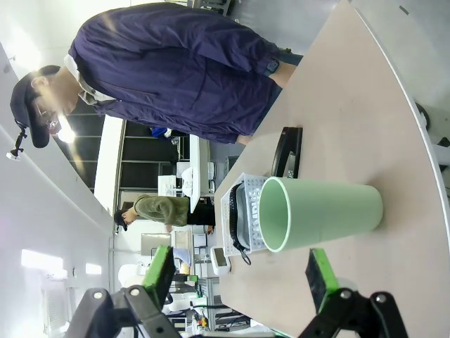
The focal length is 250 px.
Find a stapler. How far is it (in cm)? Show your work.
Location: (287, 153)
Opposite edges: (275, 150), (299, 153)
Size in the image = sqrt((299 - 275)^2 + (153 - 150)^2) = 24 px
Real size ≈ 5.1 cm
Depth = focal length * real size / size in the image = 250 * 5.1 / 24 = 53.1 cm
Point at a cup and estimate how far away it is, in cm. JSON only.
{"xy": [320, 214], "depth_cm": 25.7}
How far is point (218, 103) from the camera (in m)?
0.73
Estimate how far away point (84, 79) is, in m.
0.66
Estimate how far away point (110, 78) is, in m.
0.65
